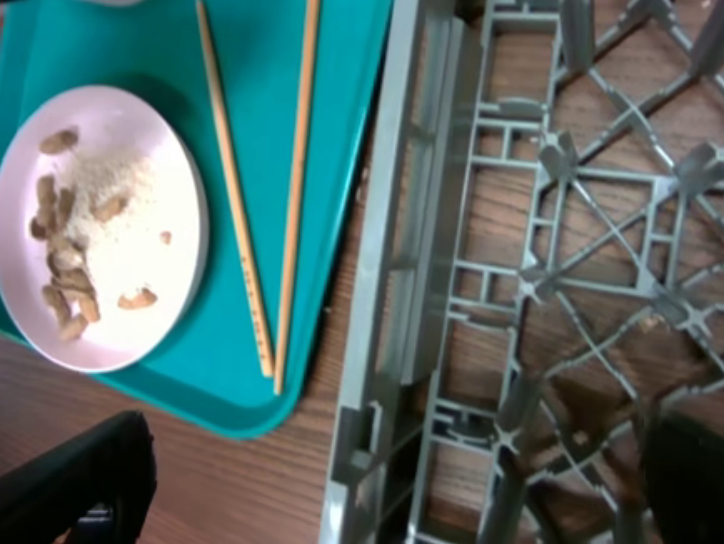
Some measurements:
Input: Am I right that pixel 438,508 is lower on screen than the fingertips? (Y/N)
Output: Y.
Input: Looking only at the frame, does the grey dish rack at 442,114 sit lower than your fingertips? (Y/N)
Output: N.
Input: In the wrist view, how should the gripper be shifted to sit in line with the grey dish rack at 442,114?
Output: 1.8 centimeters right, 2.6 centimeters up.
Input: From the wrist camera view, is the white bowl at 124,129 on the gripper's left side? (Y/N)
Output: Y.
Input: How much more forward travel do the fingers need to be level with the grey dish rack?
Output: Roughly 16.2 centimeters.
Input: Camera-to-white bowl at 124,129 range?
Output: Roughly 36.2 centimeters.
